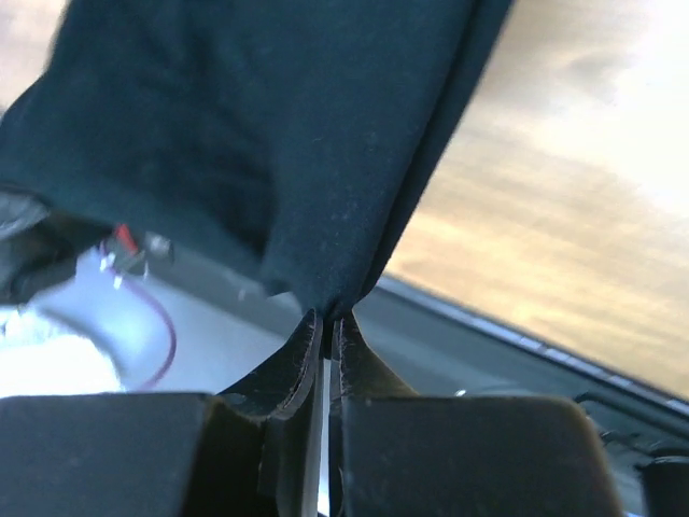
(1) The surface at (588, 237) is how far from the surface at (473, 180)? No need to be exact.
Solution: ~8 cm
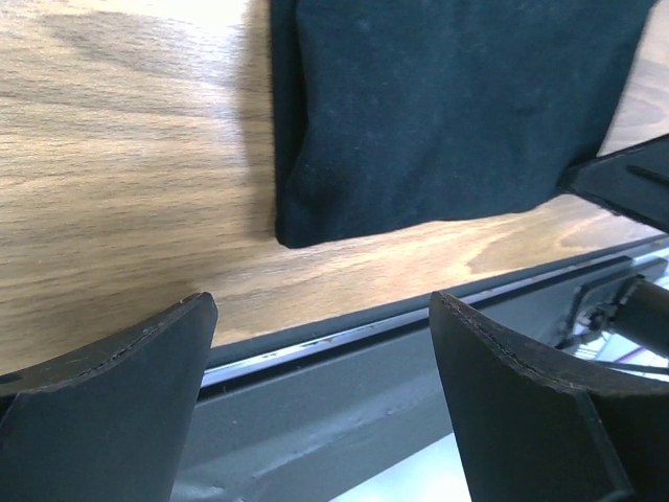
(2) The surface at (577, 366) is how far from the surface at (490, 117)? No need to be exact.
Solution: ~14 cm
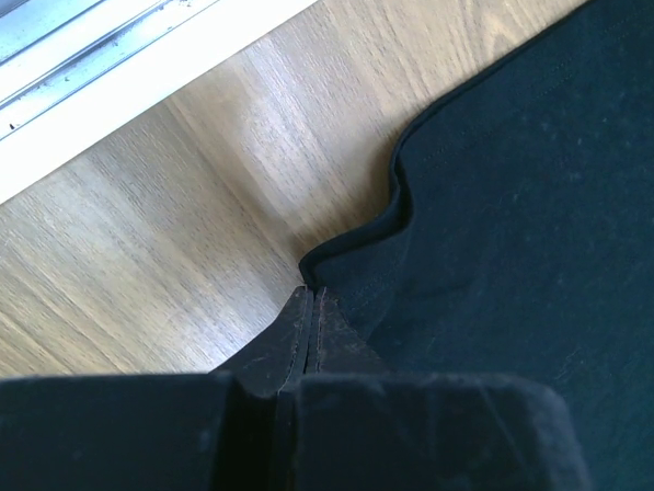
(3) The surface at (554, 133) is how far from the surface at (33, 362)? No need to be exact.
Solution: ~24 cm
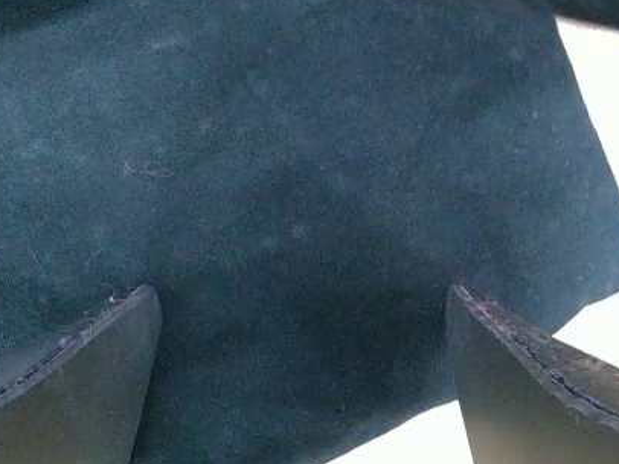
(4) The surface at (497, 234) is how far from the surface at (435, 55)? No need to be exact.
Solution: ~5 cm
